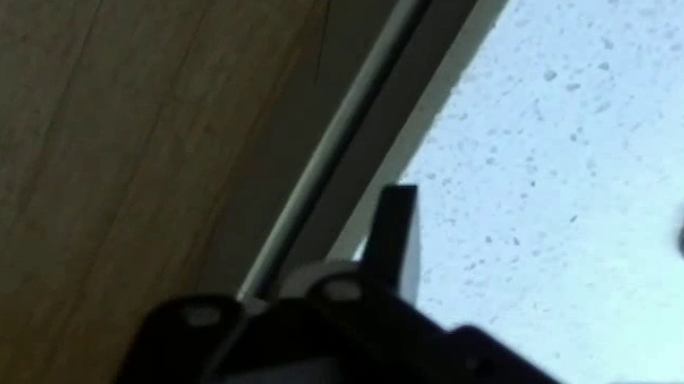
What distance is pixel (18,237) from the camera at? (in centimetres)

146.0

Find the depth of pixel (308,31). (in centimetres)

125.6

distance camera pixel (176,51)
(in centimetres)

127.8

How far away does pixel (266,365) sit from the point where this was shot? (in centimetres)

11.5

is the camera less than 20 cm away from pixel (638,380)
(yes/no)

No

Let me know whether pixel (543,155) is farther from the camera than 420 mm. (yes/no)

No

